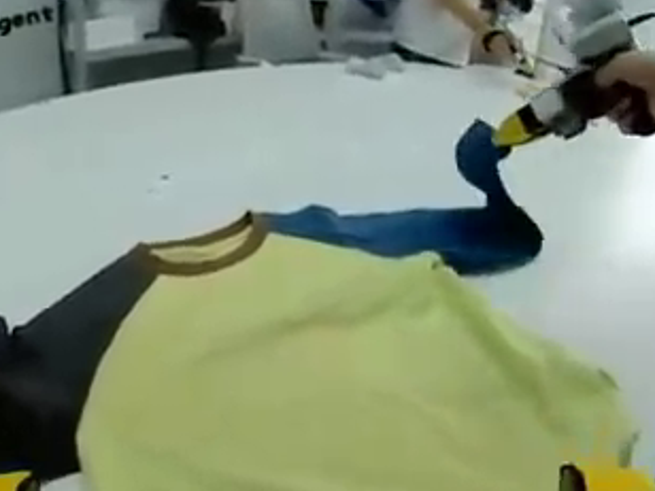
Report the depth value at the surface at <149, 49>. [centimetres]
~189.4 centimetres
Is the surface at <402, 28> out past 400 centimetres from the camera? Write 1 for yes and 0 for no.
0
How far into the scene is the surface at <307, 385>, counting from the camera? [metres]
~0.287 metres
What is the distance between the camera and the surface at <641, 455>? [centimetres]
~24.9 centimetres
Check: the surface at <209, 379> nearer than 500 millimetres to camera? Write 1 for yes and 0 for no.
1
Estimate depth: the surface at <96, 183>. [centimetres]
~51.0 centimetres
